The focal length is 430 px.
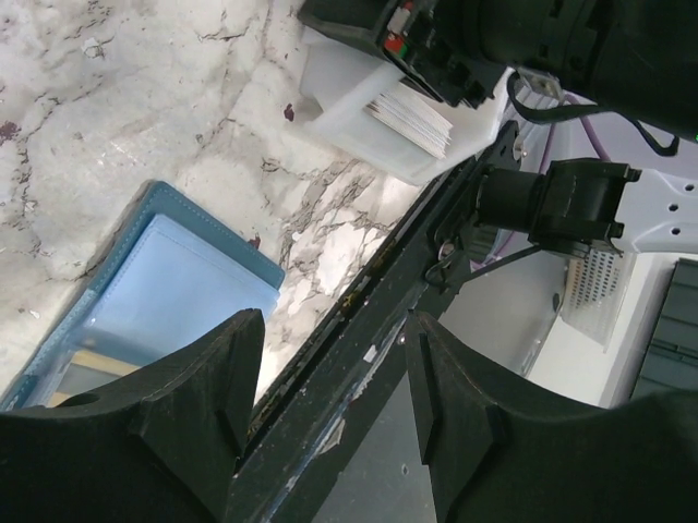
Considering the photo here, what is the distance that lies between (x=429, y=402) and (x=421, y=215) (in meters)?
0.303

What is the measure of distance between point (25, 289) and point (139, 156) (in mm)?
72

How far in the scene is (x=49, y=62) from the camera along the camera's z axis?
0.159m

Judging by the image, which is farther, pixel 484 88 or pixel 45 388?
pixel 484 88

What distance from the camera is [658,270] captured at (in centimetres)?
244.4

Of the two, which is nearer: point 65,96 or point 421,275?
point 65,96

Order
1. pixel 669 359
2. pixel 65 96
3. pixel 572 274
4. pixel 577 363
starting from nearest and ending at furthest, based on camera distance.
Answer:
pixel 65 96, pixel 572 274, pixel 577 363, pixel 669 359

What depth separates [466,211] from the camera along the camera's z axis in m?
0.443

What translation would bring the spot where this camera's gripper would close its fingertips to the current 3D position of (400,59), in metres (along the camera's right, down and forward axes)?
(0.027, -0.106, 0.029)

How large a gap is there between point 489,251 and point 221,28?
1.264 feet

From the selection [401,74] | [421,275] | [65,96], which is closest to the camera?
[65,96]

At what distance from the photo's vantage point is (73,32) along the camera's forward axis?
0.162 meters

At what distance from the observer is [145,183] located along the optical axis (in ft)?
0.649

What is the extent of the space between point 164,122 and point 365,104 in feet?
0.336

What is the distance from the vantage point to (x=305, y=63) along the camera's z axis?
25.0 centimetres

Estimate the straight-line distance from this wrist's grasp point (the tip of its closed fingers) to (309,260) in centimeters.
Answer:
15.0

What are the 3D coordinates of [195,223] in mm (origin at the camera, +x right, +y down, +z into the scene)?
(-79, -22, 215)

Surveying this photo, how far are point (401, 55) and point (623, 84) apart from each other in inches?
3.22

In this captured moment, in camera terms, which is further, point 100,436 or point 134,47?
point 134,47

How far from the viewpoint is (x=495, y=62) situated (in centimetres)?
18.5

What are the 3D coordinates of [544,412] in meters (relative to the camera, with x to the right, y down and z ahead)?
(0.029, 0.022, 0.063)

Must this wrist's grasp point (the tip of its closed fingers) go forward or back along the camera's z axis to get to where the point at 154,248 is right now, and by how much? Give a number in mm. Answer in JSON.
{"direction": "forward", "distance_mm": 48}

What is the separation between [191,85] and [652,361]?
2576 millimetres

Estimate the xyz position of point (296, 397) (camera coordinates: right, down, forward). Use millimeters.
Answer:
(-43, 100, 326)

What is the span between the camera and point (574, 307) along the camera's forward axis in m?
0.912

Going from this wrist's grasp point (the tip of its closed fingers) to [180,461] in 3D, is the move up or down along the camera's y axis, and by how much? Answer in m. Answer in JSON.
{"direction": "down", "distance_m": 0.017}

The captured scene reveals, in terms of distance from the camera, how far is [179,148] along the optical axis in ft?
0.675
